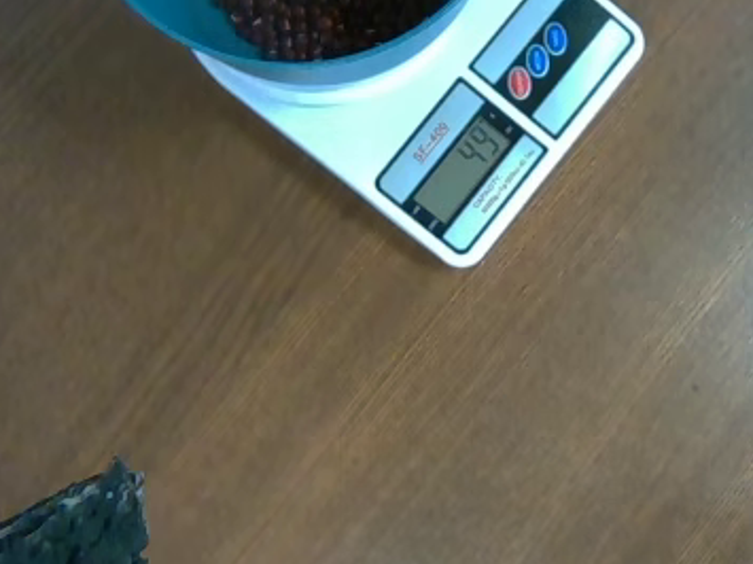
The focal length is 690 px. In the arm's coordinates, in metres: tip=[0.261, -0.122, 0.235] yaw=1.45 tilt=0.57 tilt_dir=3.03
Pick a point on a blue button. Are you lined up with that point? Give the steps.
Blue button: pixel (554, 34)
Going straight down, the gripper lands at: (473, 404)
Offset right in the image: about 0.038 m
Offset up in the image: about 0.181 m
Image right, in the arm's axes = (cos(yaw), sin(yaw)) = (cos(1.45), sin(1.45)) = (0.121, 0.993)
Image up, in the arm's axes = (-sin(yaw), cos(yaw)) = (-0.993, 0.121)
Move = offset right * image right + offset up * image up = 0.038 * (0.121, 0.993) + 0.181 * (-0.993, 0.121) = (-0.175, 0.060) m
New position = tip + move = (0.261, -0.122) + (-0.175, 0.060) = (0.086, -0.062) m
Distance to move = sqrt((-0.175)^2 + 0.060^2) = 0.185 m
Lined up (within 0.02 m)? 0.185 >= 0.02, so no
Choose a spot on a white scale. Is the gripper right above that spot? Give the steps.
White scale: pixel (446, 134)
Going straight down, the gripper lands at: (473, 404)
Offset right in the image: about -0.014 m
Offset up in the image: about 0.129 m
Image right, in the arm's axes = (cos(yaw), sin(yaw)) = (cos(1.45), sin(1.45)) = (0.121, 0.993)
Image up, in the arm's axes = (-sin(yaw), cos(yaw)) = (-0.993, 0.121)
Move = offset right * image right + offset up * image up = -0.014 * (0.121, 0.993) + 0.129 * (-0.993, 0.121) = (-0.130, 0.002) m
New position = tip + move = (0.261, -0.122) + (-0.130, 0.002) = (0.131, -0.120) m
Distance to move = sqrt((-0.130)^2 + 0.002^2) = 0.130 m
Lined up (within 0.02 m)? 0.130 >= 0.02, so no
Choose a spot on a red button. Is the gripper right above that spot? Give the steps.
Red button: pixel (518, 83)
Going straight down, the gripper lands at: (473, 404)
Offset right in the image: about 0.020 m
Offset up in the image: about 0.156 m
Image right, in the arm's axes = (cos(yaw), sin(yaw)) = (cos(1.45), sin(1.45)) = (0.121, 0.993)
Image up, in the arm's axes = (-sin(yaw), cos(yaw)) = (-0.993, 0.121)
Move = offset right * image right + offset up * image up = 0.020 * (0.121, 0.993) + 0.156 * (-0.993, 0.121) = (-0.152, 0.039) m
New position = tip + move = (0.261, -0.122) + (-0.152, 0.039) = (0.109, -0.083) m
Distance to move = sqrt((-0.152)^2 + 0.039^2) = 0.157 m
Lined up (within 0.02 m)? 0.157 >= 0.02, so no
